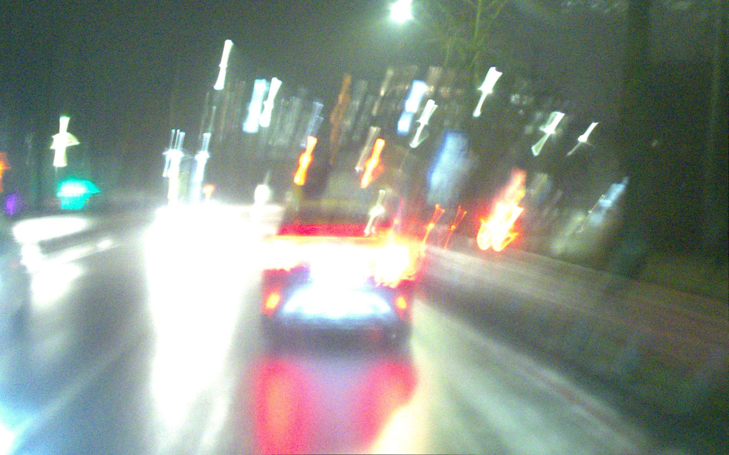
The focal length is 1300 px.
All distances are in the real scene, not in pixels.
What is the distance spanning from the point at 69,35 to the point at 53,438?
31.5 m

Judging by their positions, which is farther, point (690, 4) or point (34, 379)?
point (690, 4)

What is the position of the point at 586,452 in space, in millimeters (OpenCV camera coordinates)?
(1435, 1464, 8328)

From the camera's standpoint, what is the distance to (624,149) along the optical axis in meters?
14.5

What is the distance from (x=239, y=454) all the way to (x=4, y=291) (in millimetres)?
6454

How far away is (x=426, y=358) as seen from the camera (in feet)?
44.3

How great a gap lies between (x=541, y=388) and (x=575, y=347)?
9.09 feet

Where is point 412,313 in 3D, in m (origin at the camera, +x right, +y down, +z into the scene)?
(0.52, 0.94, 13.60)

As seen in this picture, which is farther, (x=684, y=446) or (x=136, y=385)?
(x=136, y=385)

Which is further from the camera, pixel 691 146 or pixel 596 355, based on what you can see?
pixel 691 146

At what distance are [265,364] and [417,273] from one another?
1844 mm

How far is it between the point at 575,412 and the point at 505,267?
32.0 feet

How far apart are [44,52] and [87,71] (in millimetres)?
1796

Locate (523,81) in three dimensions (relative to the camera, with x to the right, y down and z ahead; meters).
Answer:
(3.39, -2.97, 27.45)

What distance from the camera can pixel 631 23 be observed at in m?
14.6

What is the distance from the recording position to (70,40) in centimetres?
3849

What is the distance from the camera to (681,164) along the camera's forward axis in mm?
36024

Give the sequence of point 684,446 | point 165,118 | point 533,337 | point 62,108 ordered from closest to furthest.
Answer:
point 684,446 → point 533,337 → point 62,108 → point 165,118

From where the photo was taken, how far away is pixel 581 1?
48.8 ft

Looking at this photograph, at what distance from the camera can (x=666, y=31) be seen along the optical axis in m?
14.6

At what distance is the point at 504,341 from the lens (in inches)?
573

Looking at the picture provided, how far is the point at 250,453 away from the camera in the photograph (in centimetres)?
817

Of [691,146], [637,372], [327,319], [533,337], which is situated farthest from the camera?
[691,146]
